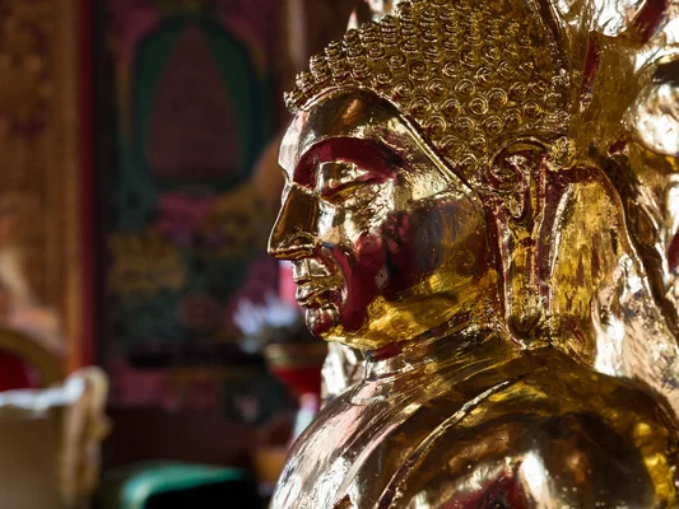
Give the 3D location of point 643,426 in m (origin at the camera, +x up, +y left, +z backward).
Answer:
(-0.07, -0.12, -0.41)

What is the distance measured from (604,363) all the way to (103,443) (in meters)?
2.68

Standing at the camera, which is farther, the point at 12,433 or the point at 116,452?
the point at 116,452

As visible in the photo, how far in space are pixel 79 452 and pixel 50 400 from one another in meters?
0.14

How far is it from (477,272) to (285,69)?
3424 millimetres

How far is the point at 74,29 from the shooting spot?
143 inches

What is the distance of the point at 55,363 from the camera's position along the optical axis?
3134 mm

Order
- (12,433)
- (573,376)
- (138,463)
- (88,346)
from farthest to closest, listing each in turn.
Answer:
(88,346) → (138,463) → (12,433) → (573,376)

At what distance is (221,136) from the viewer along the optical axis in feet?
12.4

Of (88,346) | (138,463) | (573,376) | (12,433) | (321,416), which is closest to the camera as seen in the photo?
(573,376)

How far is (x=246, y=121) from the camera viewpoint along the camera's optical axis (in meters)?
3.82

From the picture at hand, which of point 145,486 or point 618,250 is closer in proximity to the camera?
point 618,250

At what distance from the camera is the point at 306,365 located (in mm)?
1404

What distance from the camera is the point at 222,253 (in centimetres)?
376

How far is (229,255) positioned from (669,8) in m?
3.37

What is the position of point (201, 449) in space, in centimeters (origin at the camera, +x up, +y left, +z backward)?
(-57, 40, -309)

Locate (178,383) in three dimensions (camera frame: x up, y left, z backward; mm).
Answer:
(-457, 567, -3717)

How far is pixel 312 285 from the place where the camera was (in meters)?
0.48

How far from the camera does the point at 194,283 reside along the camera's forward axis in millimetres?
3752

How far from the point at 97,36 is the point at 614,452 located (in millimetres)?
3562

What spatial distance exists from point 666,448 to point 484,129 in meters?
0.16

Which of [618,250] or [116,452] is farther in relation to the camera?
[116,452]

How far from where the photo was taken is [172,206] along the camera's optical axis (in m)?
3.73
